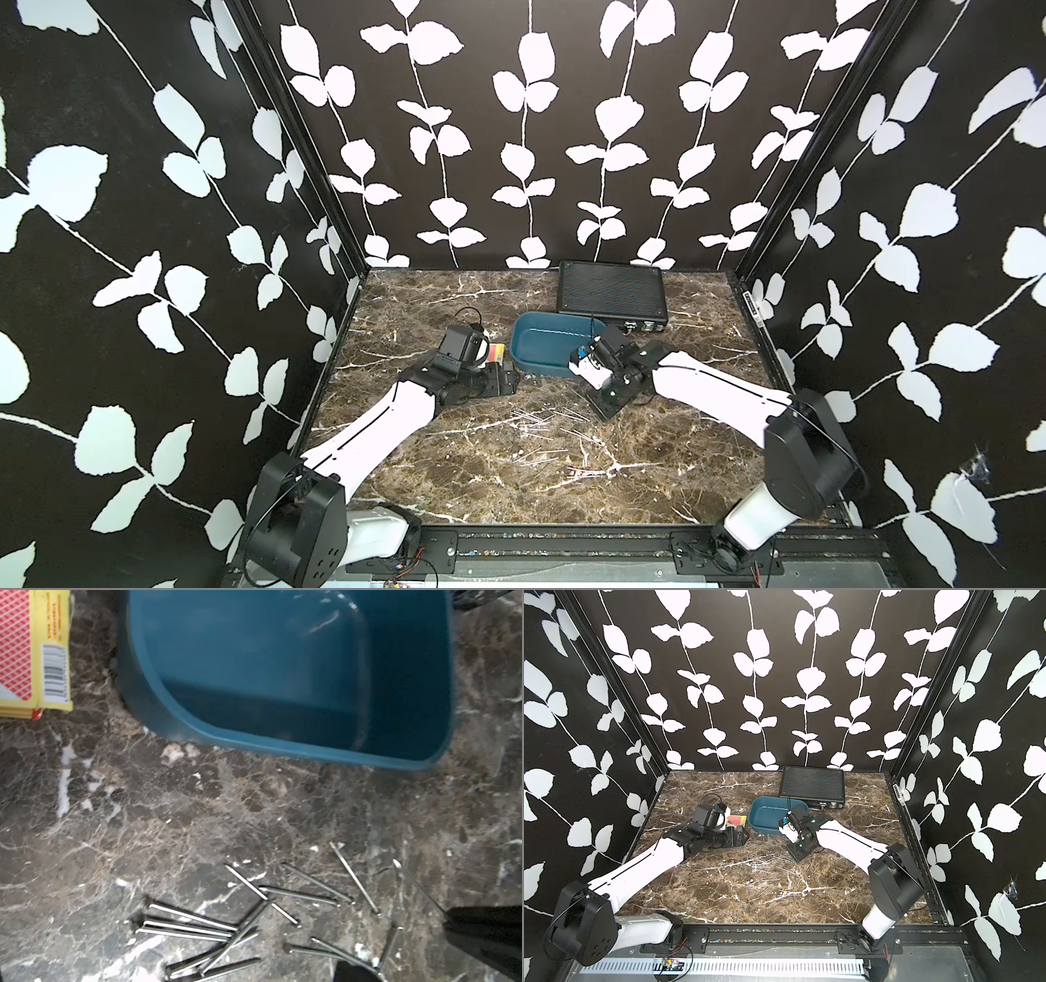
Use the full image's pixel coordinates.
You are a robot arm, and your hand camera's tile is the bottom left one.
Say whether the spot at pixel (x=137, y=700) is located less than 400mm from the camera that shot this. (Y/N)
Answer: Y
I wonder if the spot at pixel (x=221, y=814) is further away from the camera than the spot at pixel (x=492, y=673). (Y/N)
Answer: N
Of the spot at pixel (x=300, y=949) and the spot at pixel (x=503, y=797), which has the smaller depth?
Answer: The spot at pixel (x=300, y=949)
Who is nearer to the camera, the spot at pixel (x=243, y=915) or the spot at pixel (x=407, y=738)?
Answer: The spot at pixel (x=243, y=915)
